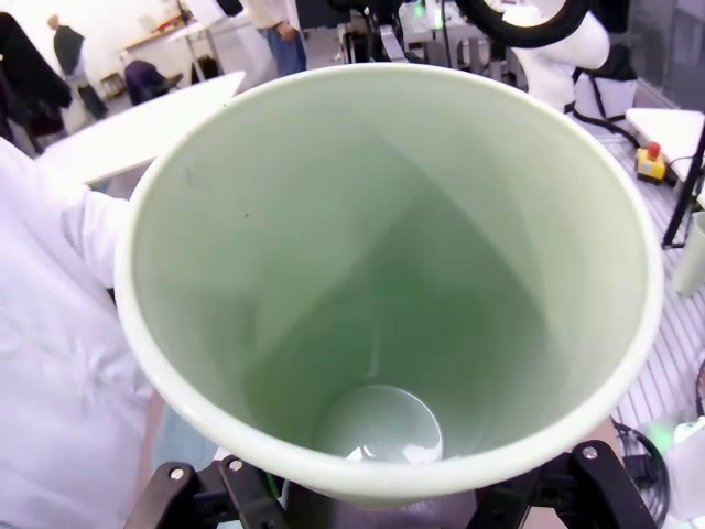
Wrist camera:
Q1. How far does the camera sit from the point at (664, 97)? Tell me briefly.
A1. The camera is 2.44 metres from the point at (664, 97).

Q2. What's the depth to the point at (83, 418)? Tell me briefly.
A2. Depth: 0.41 metres.

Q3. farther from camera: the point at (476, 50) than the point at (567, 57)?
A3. Yep.

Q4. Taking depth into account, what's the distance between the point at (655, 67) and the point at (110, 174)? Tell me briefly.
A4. Roughly 3.94 metres in a straight line.

